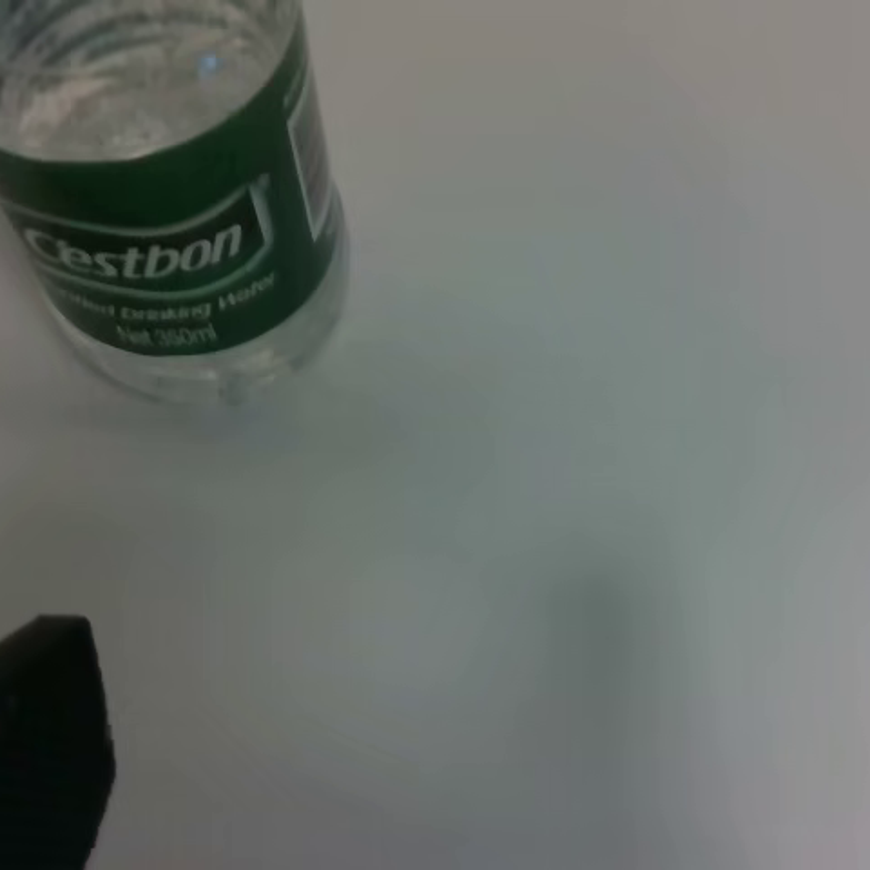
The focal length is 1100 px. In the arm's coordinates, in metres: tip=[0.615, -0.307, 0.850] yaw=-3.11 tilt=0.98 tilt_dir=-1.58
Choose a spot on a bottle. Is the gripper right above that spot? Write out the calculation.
Bottle: pixel (164, 202)
Where the gripper would land: (514, 859)
Gap right in the picture ≈ -0.054 m
Gap up in the picture ≈ 0.073 m
Picture right, in the arm's axes = (cos(yaw), sin(yaw)) = (cos(-3.11), sin(-3.11)) = (-1.000, -0.032)
Picture up, in the arm's axes = (-sin(yaw), cos(yaw)) = (0.032, -1.000)
Move = gap right * picture right + gap up * picture up = -0.054 * (-1.000, -0.032) + 0.073 * (0.032, -1.000) = (0.056, -0.071) m
Goal = tip + move = (0.615, -0.307) + (0.056, -0.071) = (0.671, -0.378) m
Distance to move = sqrt(0.056^2 + (-0.071)^2) = 0.090 m
Lined up (within 0.02 m)? 0.090 >= 0.02, so no
